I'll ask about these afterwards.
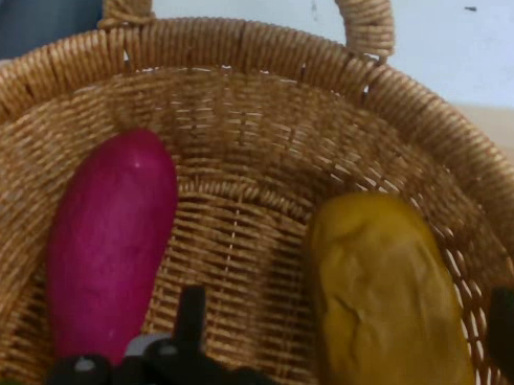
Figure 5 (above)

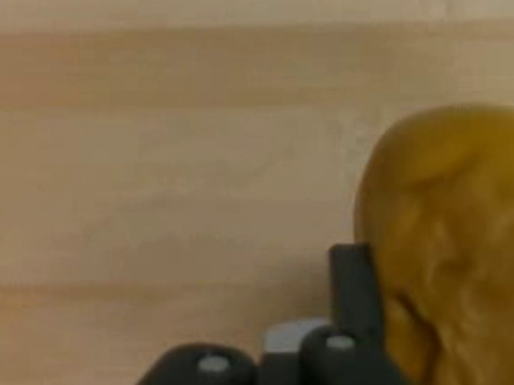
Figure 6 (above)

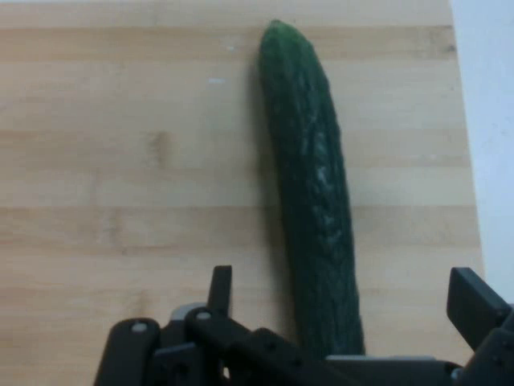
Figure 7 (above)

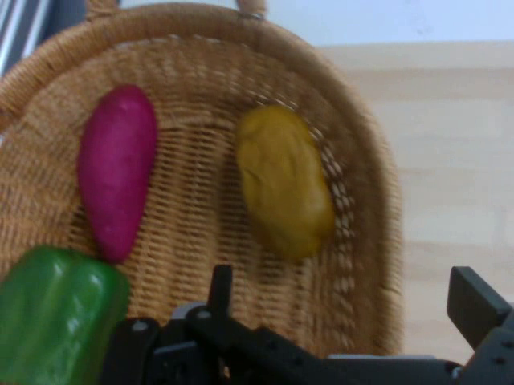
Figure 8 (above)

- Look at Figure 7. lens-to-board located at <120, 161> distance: 0.29 m
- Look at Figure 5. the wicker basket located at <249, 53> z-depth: 0.25 m
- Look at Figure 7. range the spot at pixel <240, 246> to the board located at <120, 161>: 0.09 m
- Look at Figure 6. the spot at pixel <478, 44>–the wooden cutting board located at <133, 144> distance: 0.10 m
